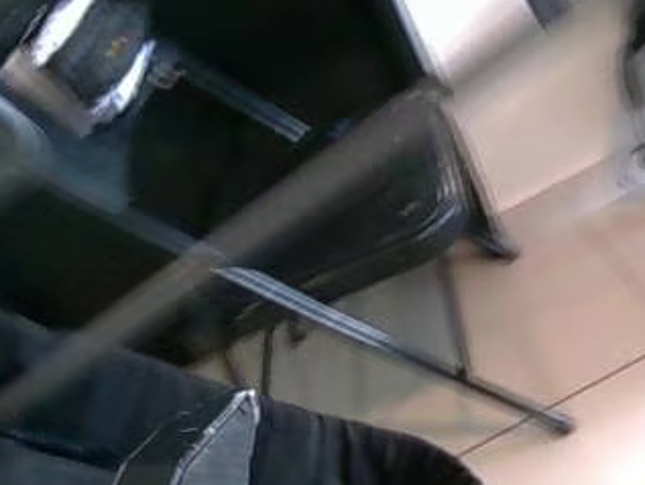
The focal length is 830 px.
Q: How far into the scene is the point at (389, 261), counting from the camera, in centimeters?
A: Approx. 91.1cm
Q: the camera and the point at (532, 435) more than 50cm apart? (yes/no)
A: Yes
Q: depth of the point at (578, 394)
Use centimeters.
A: Approx. 106.1cm
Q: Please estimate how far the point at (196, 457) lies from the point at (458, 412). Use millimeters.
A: Approx. 1088mm
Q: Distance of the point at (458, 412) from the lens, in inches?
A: Approx. 44.8in
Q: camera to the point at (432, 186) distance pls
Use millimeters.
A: Approx. 932mm
